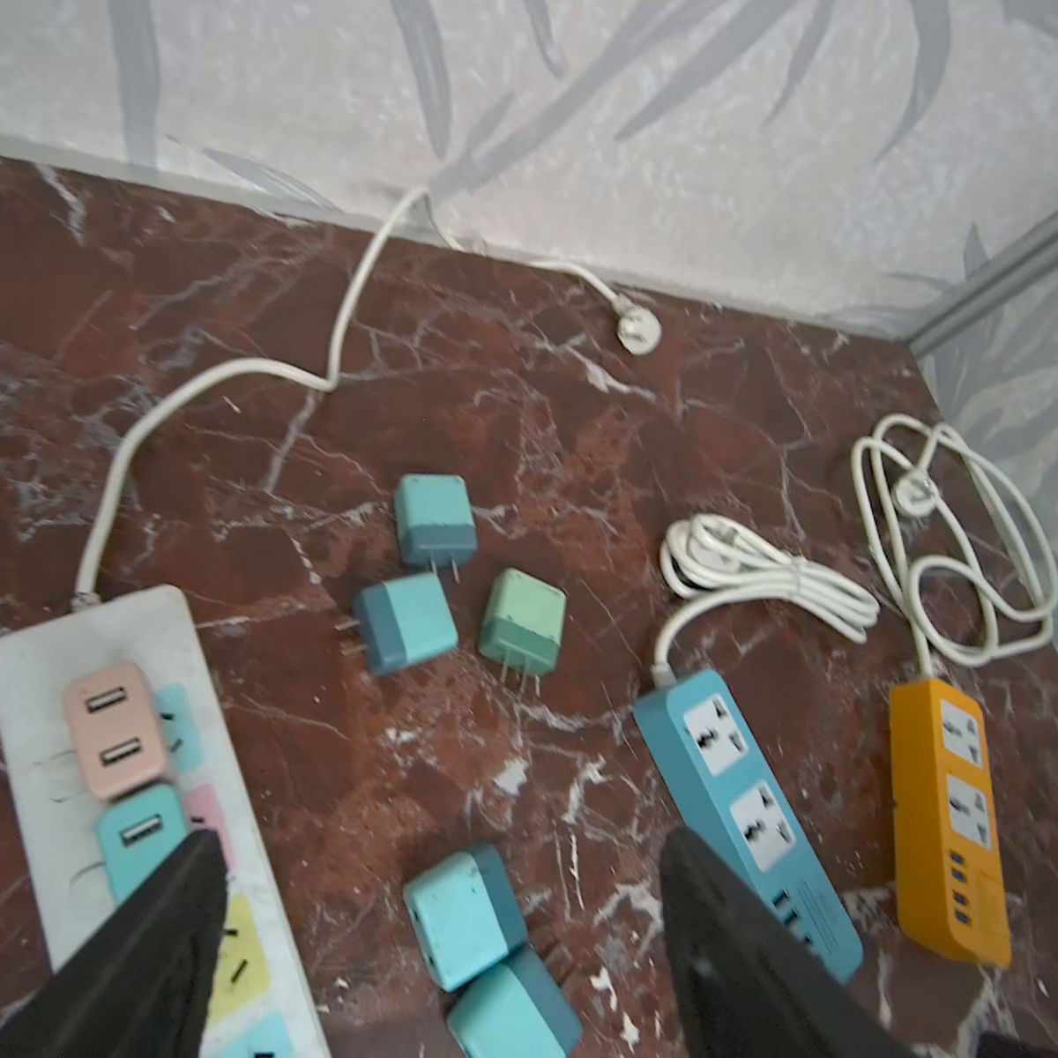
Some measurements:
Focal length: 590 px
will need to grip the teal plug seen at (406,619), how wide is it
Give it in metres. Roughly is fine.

roughly 0.05 m

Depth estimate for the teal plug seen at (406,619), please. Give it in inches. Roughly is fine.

roughly 12 in

